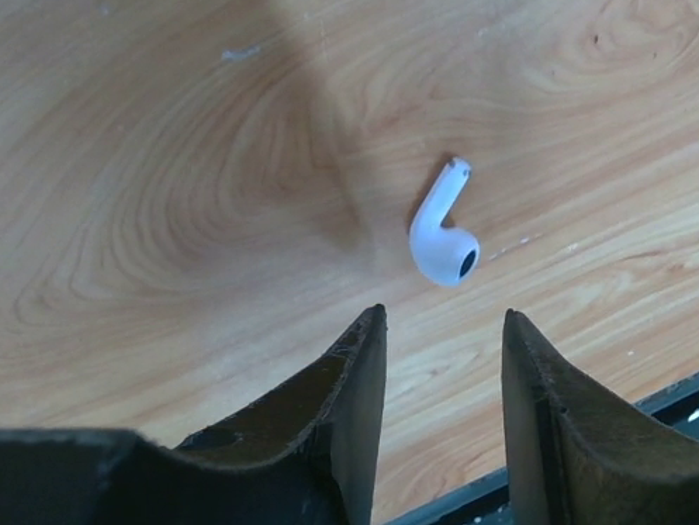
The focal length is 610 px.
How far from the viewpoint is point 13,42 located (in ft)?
0.368

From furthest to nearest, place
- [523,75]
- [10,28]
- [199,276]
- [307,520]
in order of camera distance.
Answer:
1. [199,276]
2. [523,75]
3. [10,28]
4. [307,520]

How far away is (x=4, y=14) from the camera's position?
4.30 inches

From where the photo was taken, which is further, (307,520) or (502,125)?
(502,125)

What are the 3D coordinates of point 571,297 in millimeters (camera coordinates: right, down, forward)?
(71, 11, 186)

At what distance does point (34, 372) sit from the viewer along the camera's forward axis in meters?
0.163

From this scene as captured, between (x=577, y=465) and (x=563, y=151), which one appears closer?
(x=577, y=465)

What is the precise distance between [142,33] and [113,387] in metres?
0.097

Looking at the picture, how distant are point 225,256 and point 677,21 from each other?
0.120 m

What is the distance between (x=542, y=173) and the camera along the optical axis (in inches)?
5.98

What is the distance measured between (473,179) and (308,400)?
3.09 inches

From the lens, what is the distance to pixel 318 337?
175mm

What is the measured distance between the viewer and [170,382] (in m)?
0.175

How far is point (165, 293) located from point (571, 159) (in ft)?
0.348

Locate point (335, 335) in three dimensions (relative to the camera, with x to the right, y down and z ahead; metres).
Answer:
(-0.003, 0.021, 0.175)

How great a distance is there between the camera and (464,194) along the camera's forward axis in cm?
15.1

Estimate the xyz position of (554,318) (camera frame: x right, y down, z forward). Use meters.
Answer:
(0.067, 0.018, 0.192)

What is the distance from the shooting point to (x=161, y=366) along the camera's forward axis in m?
0.170

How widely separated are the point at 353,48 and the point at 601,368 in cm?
15.6

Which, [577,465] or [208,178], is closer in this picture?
[577,465]

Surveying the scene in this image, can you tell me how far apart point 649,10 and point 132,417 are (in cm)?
17.0

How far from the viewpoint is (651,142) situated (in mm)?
152

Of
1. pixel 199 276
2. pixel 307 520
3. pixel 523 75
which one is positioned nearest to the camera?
pixel 307 520
